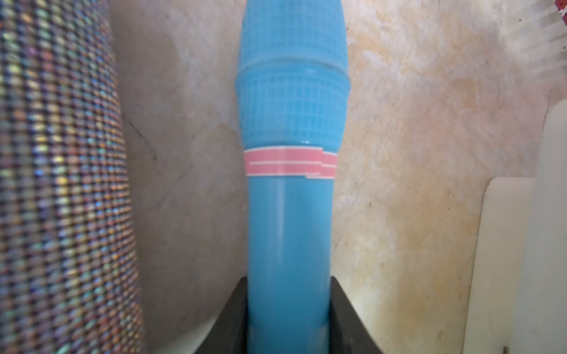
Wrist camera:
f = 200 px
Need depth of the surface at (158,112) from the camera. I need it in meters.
0.081 m

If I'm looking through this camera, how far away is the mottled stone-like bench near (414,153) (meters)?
0.145 m

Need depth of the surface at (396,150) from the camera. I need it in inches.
5.4 in

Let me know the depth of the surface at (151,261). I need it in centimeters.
8.1 cm

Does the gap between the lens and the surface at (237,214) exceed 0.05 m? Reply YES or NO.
YES

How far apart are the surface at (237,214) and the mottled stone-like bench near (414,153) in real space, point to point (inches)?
5.2 in

